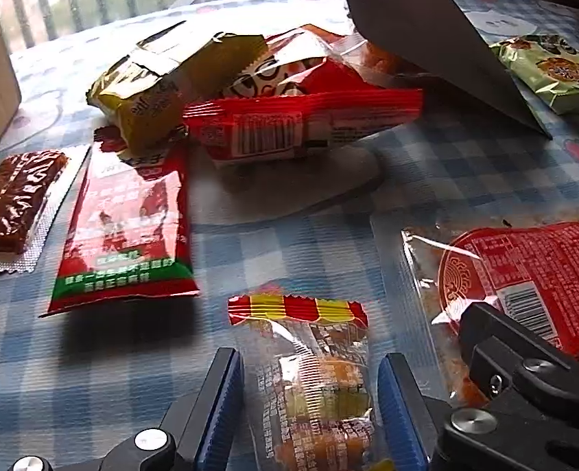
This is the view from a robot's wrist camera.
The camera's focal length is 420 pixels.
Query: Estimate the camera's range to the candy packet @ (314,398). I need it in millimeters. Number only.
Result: 103
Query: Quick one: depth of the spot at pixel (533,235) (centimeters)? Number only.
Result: 14.3
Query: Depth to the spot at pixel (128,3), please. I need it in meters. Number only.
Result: 1.719
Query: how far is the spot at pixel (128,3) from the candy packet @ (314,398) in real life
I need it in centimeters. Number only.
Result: 214.5
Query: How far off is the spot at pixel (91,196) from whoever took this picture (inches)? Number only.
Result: 7.2
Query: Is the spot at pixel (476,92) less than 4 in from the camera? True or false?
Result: false
